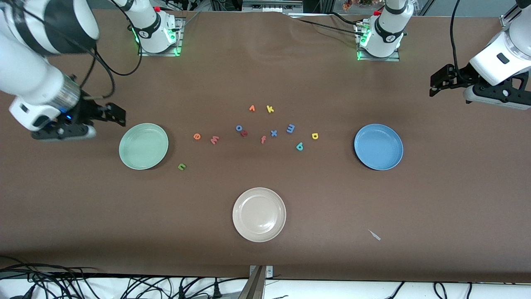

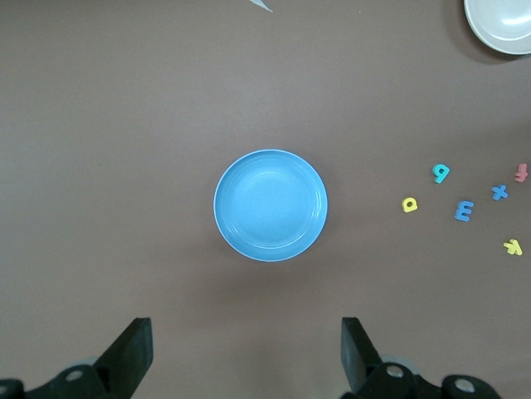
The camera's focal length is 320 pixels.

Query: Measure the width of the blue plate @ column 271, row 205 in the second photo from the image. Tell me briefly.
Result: About 19.8 centimeters, judging by the image.
